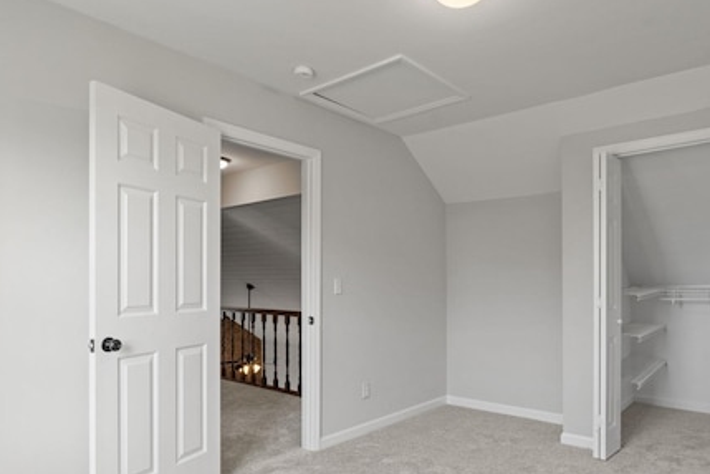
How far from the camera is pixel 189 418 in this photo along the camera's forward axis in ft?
8.55

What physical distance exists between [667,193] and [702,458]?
187 centimetres

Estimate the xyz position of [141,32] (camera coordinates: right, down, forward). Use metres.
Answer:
(-1.04, -1.00, 2.66)

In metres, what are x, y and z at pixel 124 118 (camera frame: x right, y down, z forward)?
(-1.03, -0.52, 2.40)

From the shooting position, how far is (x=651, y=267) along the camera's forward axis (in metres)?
4.28

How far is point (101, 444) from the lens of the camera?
7.22ft

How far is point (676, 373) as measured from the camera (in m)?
4.26

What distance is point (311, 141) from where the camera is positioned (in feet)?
11.6

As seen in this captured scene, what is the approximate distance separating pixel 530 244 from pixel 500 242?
0.89 feet

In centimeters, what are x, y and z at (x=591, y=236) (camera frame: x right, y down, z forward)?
(162, 0, 331)

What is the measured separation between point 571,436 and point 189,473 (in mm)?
2513

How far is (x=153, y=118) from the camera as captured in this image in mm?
2518

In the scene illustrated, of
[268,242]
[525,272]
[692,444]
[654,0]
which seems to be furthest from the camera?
[268,242]

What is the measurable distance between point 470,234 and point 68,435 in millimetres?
3433

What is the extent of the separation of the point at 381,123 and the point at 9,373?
2.80 metres

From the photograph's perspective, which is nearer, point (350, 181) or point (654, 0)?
point (654, 0)

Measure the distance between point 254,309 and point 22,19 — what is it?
4.67 m

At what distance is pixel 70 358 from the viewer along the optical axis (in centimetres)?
236

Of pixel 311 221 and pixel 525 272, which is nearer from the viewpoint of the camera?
pixel 311 221

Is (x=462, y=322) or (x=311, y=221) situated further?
(x=462, y=322)

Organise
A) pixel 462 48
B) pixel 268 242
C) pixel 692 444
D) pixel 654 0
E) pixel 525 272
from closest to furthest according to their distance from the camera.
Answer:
pixel 654 0
pixel 462 48
pixel 692 444
pixel 525 272
pixel 268 242

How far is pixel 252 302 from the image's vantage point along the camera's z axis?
23.2 feet

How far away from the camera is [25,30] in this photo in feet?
7.75
